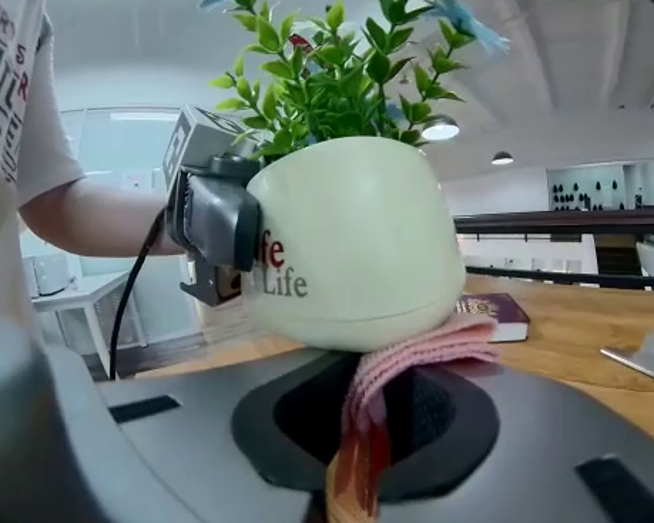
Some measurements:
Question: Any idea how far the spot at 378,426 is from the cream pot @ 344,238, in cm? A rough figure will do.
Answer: 10 centimetres

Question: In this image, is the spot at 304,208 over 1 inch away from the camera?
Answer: Yes

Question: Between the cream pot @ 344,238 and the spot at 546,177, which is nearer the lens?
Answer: The cream pot @ 344,238

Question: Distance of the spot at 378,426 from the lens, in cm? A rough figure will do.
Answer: 9 centimetres

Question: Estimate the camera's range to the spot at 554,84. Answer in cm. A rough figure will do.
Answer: 178 centimetres

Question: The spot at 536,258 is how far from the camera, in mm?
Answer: 3356 millimetres

